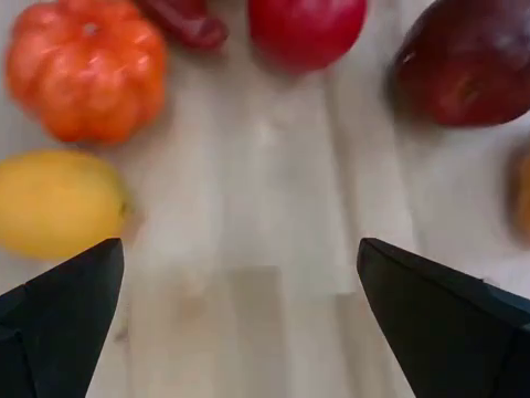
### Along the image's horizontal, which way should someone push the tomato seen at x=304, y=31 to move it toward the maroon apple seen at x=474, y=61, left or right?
right

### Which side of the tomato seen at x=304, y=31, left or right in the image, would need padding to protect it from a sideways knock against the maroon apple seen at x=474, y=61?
right

